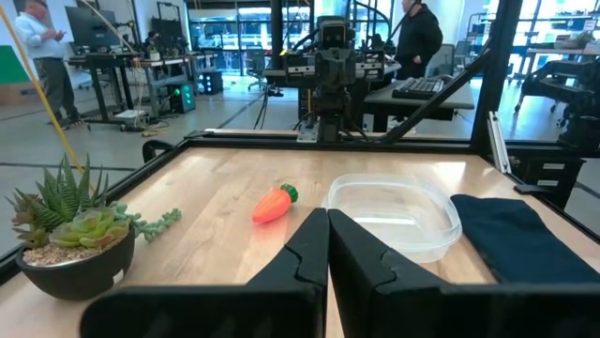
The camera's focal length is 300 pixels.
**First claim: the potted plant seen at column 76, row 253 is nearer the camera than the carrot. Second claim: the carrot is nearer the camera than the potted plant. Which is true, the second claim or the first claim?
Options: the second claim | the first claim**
the first claim

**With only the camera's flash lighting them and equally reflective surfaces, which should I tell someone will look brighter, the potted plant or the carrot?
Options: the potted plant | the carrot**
the potted plant

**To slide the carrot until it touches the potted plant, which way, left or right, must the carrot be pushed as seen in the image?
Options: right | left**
left

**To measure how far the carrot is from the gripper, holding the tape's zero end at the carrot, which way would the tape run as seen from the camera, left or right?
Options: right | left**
right

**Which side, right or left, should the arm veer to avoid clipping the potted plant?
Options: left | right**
right

